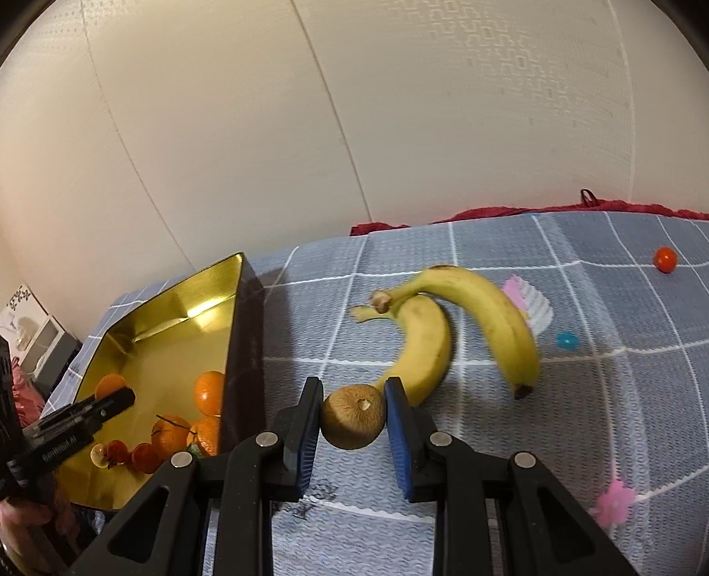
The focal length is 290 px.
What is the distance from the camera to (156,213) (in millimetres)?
445

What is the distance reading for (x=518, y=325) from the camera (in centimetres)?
14.9

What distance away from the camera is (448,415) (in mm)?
153

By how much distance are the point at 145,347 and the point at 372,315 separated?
1.091ft

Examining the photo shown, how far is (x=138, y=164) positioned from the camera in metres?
0.374

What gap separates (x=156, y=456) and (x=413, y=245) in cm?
32.2

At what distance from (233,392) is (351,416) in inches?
3.91

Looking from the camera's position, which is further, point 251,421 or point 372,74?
point 372,74

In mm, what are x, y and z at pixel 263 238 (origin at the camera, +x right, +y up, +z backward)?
(-147, 81, -442)

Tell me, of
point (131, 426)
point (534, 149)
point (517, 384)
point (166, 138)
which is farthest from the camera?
point (166, 138)

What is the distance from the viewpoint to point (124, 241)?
513 millimetres

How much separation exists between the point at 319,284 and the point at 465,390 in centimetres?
18.7

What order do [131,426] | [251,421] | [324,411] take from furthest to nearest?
[131,426], [251,421], [324,411]

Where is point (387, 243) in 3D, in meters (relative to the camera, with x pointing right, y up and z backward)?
(0.038, 0.051, -0.324)

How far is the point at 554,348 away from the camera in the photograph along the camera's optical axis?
15.9 centimetres

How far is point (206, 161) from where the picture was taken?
0.363 metres

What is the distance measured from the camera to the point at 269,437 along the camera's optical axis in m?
0.074

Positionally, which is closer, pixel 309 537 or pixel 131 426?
pixel 309 537

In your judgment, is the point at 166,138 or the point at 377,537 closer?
the point at 377,537

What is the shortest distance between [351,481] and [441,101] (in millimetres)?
360

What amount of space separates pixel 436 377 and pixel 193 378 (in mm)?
234

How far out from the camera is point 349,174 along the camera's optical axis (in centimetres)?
34.6

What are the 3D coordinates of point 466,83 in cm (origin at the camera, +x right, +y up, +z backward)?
(12.3, 22.9, -23.7)
